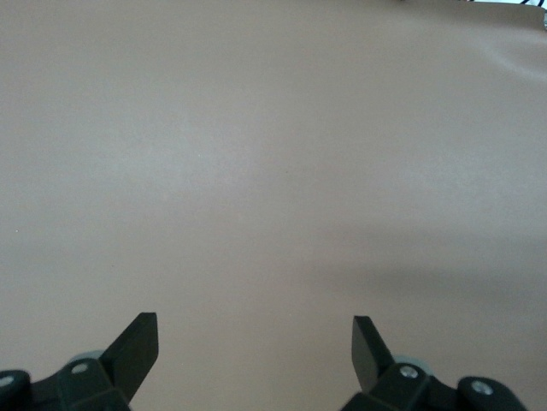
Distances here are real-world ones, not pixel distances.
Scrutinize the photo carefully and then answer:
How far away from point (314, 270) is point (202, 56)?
45.3 cm

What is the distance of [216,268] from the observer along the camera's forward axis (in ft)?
2.08

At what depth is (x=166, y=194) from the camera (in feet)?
2.06

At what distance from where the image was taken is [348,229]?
0.63 metres

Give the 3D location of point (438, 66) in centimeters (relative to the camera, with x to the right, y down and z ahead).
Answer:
(30.3, -26.5, 61.1)

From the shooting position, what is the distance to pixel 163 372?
646mm

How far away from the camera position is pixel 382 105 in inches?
24.26

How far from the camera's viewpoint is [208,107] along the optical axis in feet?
2.04

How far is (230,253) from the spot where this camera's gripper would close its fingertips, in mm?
476

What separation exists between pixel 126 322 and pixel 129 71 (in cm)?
48.0

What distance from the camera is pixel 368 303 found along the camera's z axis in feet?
2.08

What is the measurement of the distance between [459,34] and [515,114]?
0.18m

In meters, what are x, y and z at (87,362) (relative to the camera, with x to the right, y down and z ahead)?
(-0.064, 0.052, 0.111)

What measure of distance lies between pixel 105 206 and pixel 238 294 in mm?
305

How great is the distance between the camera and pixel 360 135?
0.62 meters

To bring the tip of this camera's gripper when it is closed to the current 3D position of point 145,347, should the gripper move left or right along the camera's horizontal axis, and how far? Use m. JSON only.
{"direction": "left", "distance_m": 0.044}

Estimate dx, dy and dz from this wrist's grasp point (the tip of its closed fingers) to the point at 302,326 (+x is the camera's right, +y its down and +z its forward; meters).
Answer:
(0.062, 0.164, 0.474)

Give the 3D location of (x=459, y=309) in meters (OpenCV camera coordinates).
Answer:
(0.352, 0.193, 0.632)

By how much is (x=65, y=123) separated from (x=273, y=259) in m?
0.47

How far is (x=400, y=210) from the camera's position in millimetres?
625

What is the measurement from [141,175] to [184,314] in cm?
28.0

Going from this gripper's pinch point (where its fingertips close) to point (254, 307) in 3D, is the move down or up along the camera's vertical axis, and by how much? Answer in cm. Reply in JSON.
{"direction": "down", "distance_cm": 12.7}
